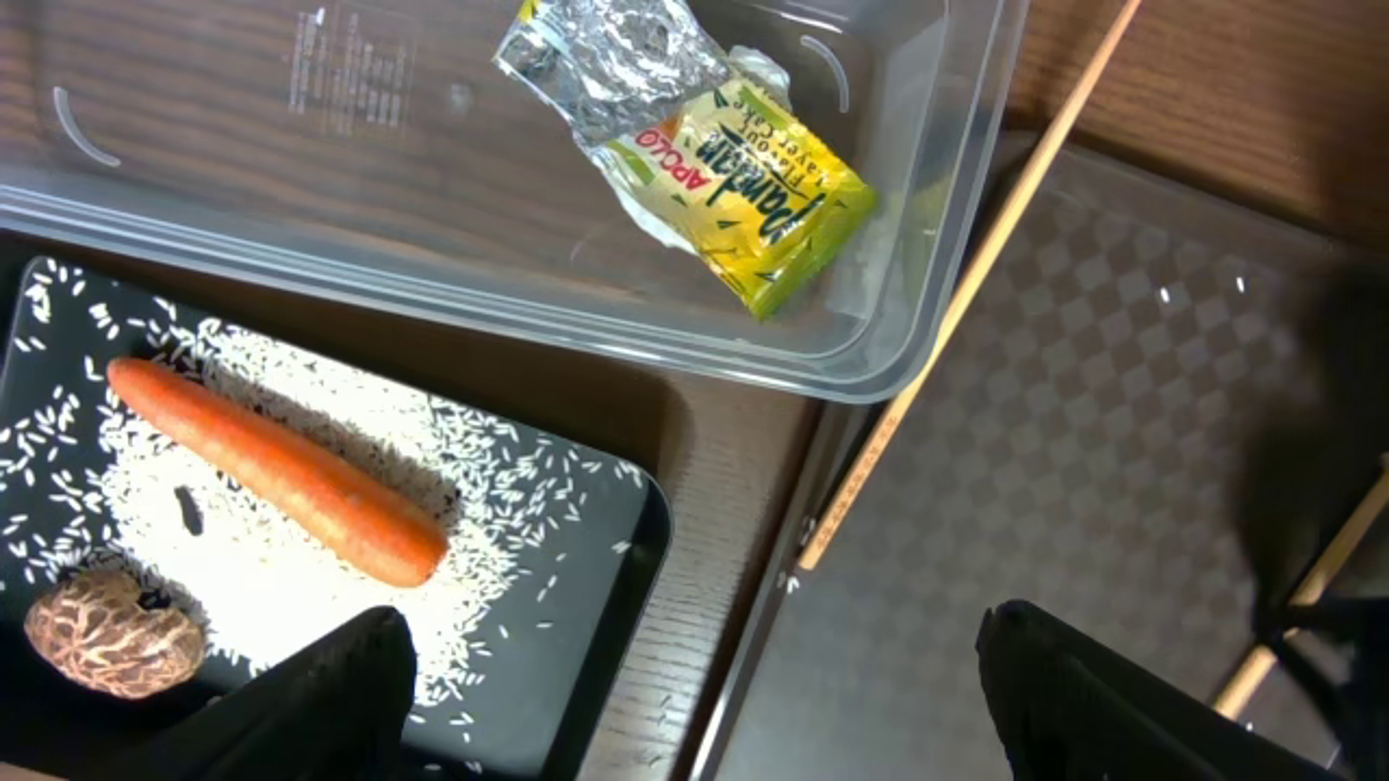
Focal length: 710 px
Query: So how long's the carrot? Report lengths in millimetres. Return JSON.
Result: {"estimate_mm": 138}
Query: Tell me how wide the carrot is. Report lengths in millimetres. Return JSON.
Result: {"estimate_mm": 25}
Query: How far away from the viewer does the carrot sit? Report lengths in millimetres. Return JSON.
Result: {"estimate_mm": 257}
